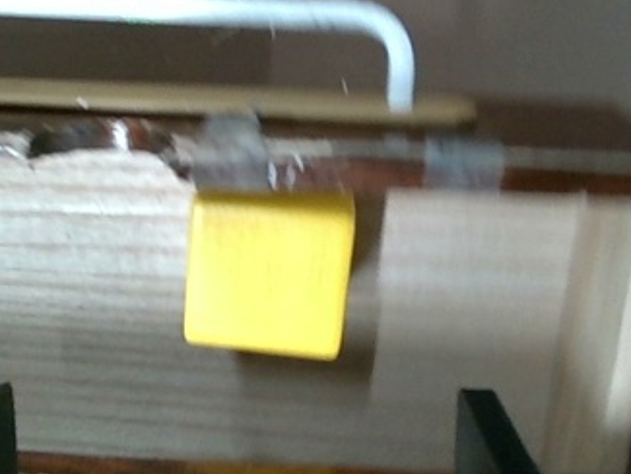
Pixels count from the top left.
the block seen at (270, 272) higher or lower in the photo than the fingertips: higher
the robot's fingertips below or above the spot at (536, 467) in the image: above
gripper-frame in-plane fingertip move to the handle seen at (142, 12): left: 32 mm / up: 88 mm
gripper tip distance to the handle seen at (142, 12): 114 mm
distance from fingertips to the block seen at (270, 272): 66 mm
